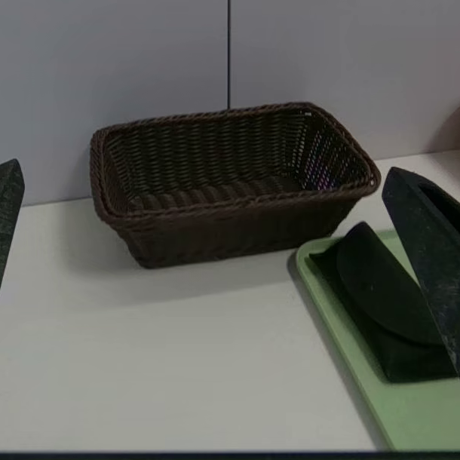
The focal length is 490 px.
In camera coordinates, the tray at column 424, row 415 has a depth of 15.2 in.
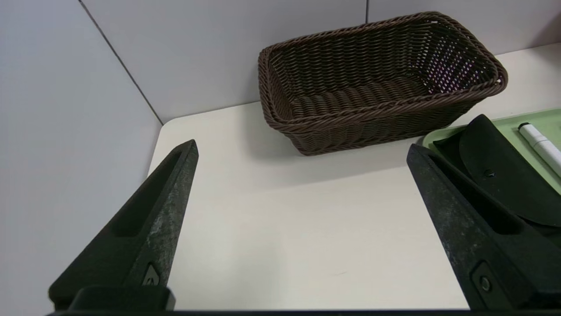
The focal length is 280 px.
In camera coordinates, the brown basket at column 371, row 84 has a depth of 19.7 in.
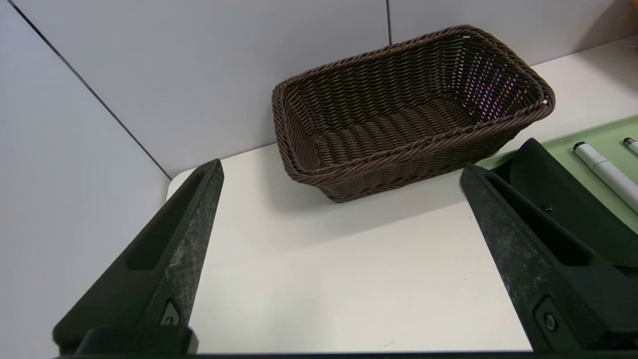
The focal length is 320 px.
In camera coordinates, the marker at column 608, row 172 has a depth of 13.8 in.
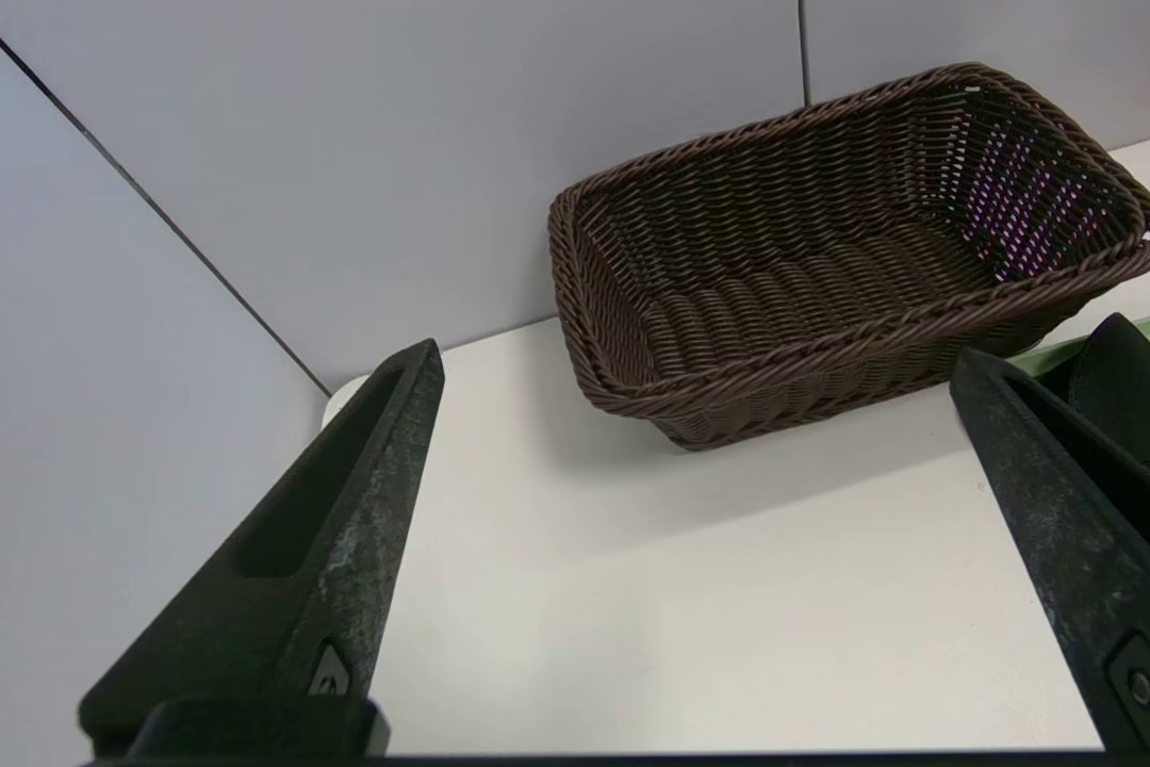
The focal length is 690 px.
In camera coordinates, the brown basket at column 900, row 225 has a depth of 19.2 in.
